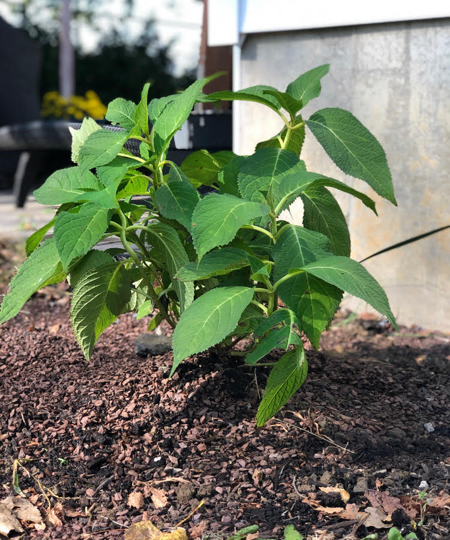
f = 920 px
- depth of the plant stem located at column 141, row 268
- 108.1 centimeters.
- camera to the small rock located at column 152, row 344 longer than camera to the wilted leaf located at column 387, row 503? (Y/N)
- Y.
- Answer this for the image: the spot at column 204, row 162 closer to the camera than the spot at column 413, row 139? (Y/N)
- Y.
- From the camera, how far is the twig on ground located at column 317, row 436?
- 109.2 centimeters.
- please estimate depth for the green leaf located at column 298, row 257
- 99.4 centimeters.
